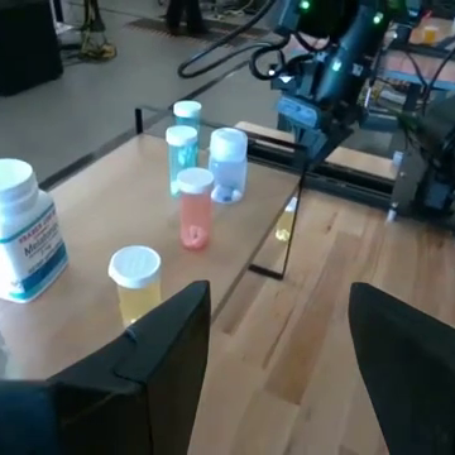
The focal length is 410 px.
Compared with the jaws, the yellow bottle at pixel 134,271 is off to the left.
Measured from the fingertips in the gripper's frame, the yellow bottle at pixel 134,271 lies 7 cm to the left, 4 cm down and 10 cm forward.
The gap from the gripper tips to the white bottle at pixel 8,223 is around 20 cm.
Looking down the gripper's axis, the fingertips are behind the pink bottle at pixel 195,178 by 19 cm.
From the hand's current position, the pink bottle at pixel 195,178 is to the left.
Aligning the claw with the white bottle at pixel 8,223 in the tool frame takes 15 cm to the left and 2 cm down.
